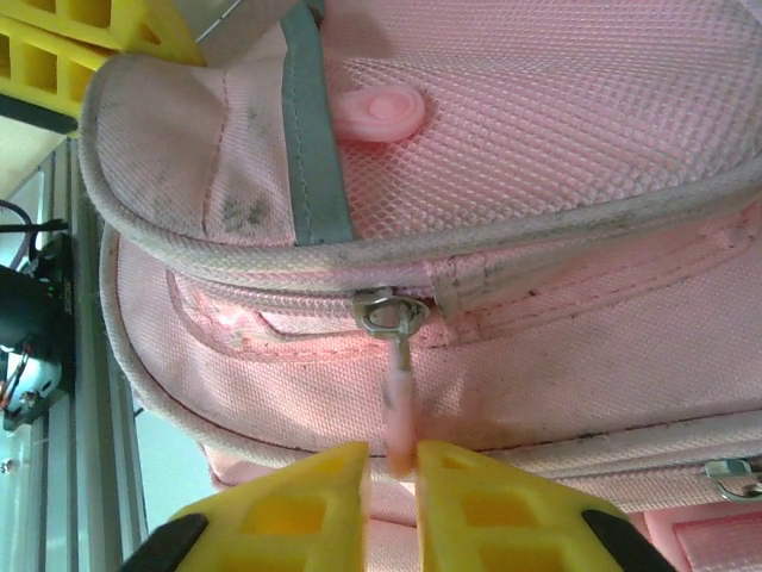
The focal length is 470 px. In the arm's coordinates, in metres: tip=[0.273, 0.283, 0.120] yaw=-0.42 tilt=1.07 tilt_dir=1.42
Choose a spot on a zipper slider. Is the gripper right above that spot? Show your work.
Zipper slider: pixel (729, 470)
Going straight down, the gripper lands at: (391, 464)
Gap right in the picture: about 0.059 m
Gap up in the picture: about -0.002 m
Picture right, in the arm's axes = (cos(yaw), sin(yaw)) = (cos(-0.42), sin(-0.42)) = (0.913, -0.408)
Picture up, in the arm's axes = (-sin(yaw), cos(yaw)) = (0.408, 0.913)
Move = gap right * picture right + gap up * picture up = 0.059 * (0.913, -0.408) + (-0.002) * (0.408, 0.913) = (0.053, -0.026) m
Goal = tip + move = (0.273, 0.283) + (0.053, -0.026) = (0.326, 0.257) m
Length of the move = sqrt(0.053^2 + (-0.026)^2) = 0.059 m
Lined up (within 0.02 m)? 0.059 >= 0.02, so no
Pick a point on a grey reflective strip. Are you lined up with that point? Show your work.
Grey reflective strip: pixel (316, 179)
Going straight down, the gripper lands at: (391, 464)
Gap right in the picture: about 0.004 m
Gap up in the picture: about 0.042 m
Picture right, in the arm's axes = (cos(yaw), sin(yaw)) = (cos(-0.42), sin(-0.42)) = (0.913, -0.408)
Picture up, in the arm's axes = (-sin(yaw), cos(yaw)) = (0.408, 0.913)
Move = gap right * picture right + gap up * picture up = 0.004 * (0.913, -0.408) + 0.042 * (0.408, 0.913) = (0.021, 0.037) m
Goal = tip + move = (0.273, 0.283) + (0.021, 0.037) = (0.294, 0.320) m
Length of the move = sqrt(0.021^2 + 0.037^2) = 0.043 m
Lined up (within 0.02 m)? 0.043 >= 0.02, so no
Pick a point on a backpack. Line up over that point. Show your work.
Backpack: pixel (461, 223)
Going straight down, the gripper lands at: (391, 464)
Gap right in the picture: about 0.026 m
Gap up in the picture: about 0.032 m
Picture right, in the arm's axes = (cos(yaw), sin(yaw)) = (cos(-0.42), sin(-0.42)) = (0.913, -0.408)
Picture up, in the arm's axes = (-sin(yaw), cos(yaw)) = (0.408, 0.913)
Move = gap right * picture right + gap up * picture up = 0.026 * (0.913, -0.408) + 0.032 * (0.408, 0.913) = (0.037, 0.019) m
Goal = tip + move = (0.273, 0.283) + (0.037, 0.019) = (0.310, 0.302) m
Length of the move = sqrt(0.037^2 + 0.019^2) = 0.042 m
Already lined up (within 0.02 m)? 0.042 >= 0.02, so no
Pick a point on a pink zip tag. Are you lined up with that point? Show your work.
Pink zip tag: pixel (385, 113)
Going straight down, the gripper lands at: (391, 464)
Gap right in the picture: about 0.016 m
Gap up in the picture: about 0.060 m
Picture right, in the arm's axes = (cos(yaw), sin(yaw)) = (cos(-0.42), sin(-0.42)) = (0.913, -0.408)
Picture up, in the arm's axes = (-sin(yaw), cos(yaw)) = (0.408, 0.913)
Move = gap right * picture right + gap up * picture up = 0.016 * (0.913, -0.408) + 0.060 * (0.408, 0.913) = (0.039, 0.048) m
Goal = tip + move = (0.273, 0.283) + (0.039, 0.048) = (0.312, 0.331) m
Length of the move = sqrt(0.039^2 + 0.048^2) = 0.062 m
Lined up (within 0.02 m)? 0.062 >= 0.02, so no
